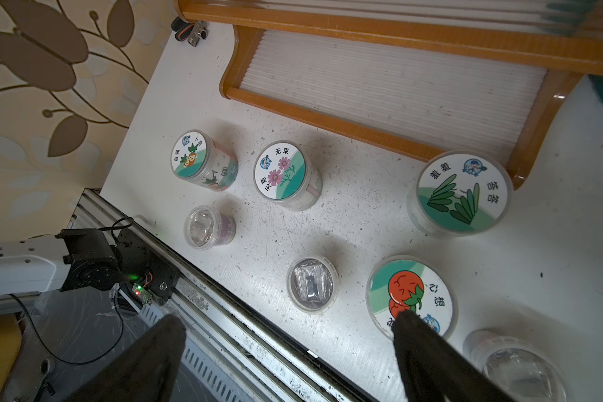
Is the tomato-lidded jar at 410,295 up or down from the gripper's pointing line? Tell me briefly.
Move the gripper down.
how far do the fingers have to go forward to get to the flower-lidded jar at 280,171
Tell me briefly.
Roughly 232 mm.
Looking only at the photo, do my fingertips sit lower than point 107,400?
No.
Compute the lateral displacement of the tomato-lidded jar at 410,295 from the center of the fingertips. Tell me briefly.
Just about 127 mm to the right.
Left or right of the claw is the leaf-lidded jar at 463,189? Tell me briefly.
Right, that's it.
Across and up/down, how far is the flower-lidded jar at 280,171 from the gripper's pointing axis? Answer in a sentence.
The gripper should go 6 mm to the left and 21 mm down.
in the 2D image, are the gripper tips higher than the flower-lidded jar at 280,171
No.
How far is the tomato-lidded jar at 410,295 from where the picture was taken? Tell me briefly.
It's 229 mm away.
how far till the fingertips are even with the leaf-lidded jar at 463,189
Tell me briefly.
Still 150 mm.
